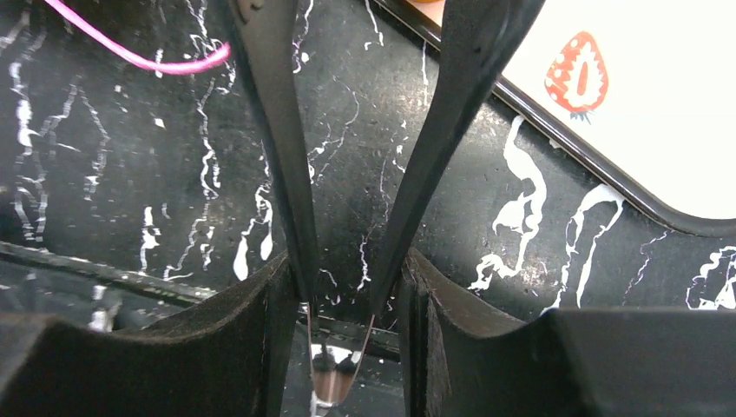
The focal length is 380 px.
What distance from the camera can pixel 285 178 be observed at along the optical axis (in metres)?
0.092

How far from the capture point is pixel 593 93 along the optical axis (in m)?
0.182

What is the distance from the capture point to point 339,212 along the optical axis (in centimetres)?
21.3

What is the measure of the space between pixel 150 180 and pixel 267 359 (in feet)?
0.586

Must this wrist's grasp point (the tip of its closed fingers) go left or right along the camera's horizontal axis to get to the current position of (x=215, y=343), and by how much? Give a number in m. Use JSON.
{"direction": "left", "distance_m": 0.019}

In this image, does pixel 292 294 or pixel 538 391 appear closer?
pixel 538 391

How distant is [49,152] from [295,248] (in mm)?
233

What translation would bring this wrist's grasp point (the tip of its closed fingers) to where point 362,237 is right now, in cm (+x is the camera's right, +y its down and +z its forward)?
(0.5, -0.3, 6.3)

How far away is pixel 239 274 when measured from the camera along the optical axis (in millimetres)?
227

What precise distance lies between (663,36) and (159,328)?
9.10 inches

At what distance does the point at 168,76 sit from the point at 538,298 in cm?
24.5

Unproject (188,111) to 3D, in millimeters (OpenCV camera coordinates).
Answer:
(-106, -60, 221)

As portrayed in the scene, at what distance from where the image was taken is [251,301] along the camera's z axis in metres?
0.089

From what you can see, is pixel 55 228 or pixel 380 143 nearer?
pixel 380 143

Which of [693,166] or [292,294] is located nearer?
[292,294]

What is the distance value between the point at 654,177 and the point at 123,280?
1.018 feet

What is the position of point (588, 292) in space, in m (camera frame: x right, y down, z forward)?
(0.115, 0.042, 0.195)

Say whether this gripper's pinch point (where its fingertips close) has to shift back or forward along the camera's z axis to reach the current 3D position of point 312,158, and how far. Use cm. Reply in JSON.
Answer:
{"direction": "forward", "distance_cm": 6.3}

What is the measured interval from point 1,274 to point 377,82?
0.291 meters

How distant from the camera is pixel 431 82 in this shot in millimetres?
197

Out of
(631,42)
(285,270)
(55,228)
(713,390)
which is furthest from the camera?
(55,228)

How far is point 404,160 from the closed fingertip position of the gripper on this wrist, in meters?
0.076

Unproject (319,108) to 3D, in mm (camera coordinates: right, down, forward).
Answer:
(-27, -58, 208)

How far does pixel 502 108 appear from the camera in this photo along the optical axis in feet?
0.631

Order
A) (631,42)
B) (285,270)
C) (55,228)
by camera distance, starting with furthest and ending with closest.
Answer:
(55,228), (631,42), (285,270)

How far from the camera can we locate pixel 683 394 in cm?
3.0

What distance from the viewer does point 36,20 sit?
0.231 meters
